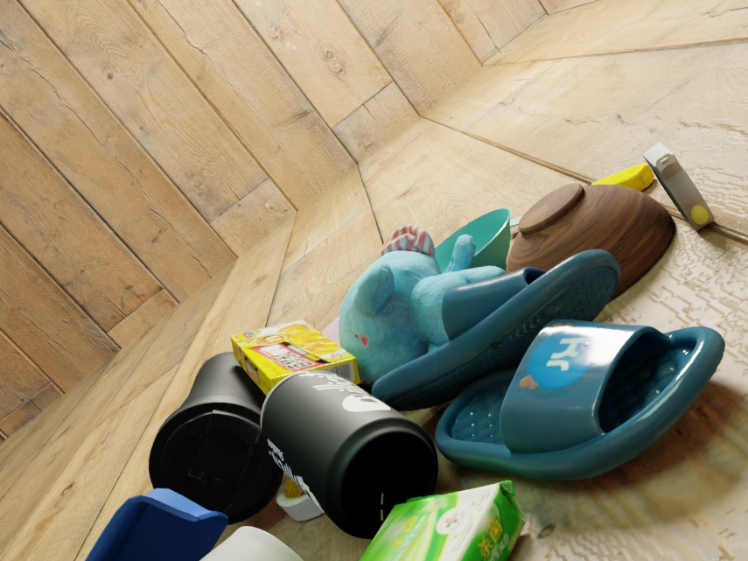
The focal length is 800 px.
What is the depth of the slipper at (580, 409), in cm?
47.2
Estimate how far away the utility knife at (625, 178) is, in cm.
80.7
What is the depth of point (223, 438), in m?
0.675
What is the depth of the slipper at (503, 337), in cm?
56.9
